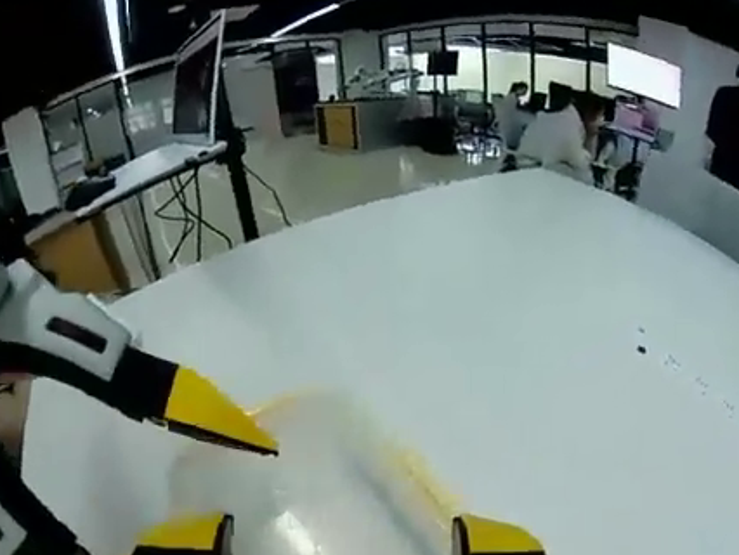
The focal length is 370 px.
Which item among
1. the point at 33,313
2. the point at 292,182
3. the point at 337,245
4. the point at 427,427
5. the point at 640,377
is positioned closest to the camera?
the point at 33,313

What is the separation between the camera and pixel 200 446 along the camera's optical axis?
8.95 inches

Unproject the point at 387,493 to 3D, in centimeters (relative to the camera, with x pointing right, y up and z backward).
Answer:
(1.4, -13.3, -19.8)

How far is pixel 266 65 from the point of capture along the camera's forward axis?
185.78 inches

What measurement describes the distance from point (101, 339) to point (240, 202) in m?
0.721

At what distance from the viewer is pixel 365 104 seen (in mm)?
4025

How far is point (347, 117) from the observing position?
4.166 meters

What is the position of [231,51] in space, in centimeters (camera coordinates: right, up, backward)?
(-189.4, 348.7, -440.4)

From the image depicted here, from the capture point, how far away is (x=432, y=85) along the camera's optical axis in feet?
13.608

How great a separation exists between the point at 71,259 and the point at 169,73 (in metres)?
4.266

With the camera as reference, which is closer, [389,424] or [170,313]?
[389,424]

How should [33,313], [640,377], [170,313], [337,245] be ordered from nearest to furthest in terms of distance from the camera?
[33,313] → [640,377] → [170,313] → [337,245]

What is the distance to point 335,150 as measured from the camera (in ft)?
14.574

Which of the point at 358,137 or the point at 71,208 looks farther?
the point at 358,137

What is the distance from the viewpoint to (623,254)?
0.495 meters

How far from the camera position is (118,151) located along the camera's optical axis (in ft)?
13.332

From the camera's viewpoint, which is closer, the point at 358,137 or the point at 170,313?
the point at 170,313

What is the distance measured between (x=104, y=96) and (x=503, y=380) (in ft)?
18.548

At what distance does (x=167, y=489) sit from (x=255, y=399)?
0.102m

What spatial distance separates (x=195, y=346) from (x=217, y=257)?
212 millimetres

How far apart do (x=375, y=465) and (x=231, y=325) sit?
219 mm

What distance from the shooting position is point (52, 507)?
0.523 feet

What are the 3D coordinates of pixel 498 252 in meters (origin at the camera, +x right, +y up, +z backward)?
(0.177, 0.039, -0.480)
